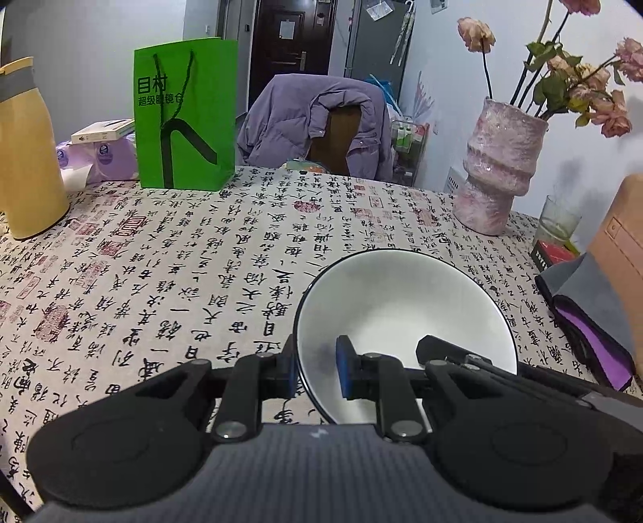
**Which is closer: the calligraphy-print tablecloth at pixel [160, 281], the green paper bag at pixel [186, 113]? Tell me briefly.**
I'd say the calligraphy-print tablecloth.

**Which is closer: the pink vase at pixel [502, 164], the white bowl at pixel [402, 305]? Tell me briefly.**
I'd say the white bowl.

**Which is closer: the spot at [96, 272], the spot at [103, 124]? Tell me briefly.**
I'd say the spot at [96, 272].

**Which is closer: the spot at [346, 84], the spot at [390, 190]? Tell me briefly.**
I'd say the spot at [390, 190].

**Which is closer: the spot at [339, 39], the spot at [82, 116]? Tell me briefly.**
I'd say the spot at [82, 116].

**Give me the range from the camera to the spot at [276, 94]. In mm, please. Tell me briefly.**
That's 1013 millimeters.

